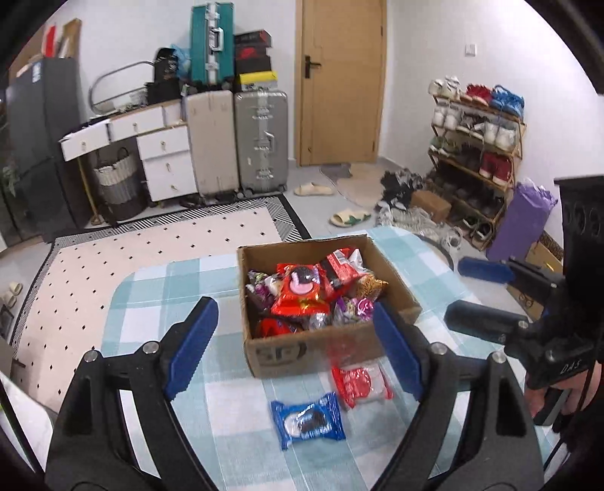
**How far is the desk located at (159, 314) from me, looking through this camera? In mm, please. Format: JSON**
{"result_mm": 328}

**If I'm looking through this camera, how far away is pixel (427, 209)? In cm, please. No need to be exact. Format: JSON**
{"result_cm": 132}

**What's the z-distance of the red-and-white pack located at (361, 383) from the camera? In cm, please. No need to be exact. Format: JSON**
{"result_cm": 23}

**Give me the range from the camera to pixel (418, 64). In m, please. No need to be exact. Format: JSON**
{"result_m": 1.47}

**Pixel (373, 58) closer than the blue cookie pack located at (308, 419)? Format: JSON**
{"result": false}

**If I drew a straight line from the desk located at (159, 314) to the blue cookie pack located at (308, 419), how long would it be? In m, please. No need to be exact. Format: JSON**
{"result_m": 0.29}

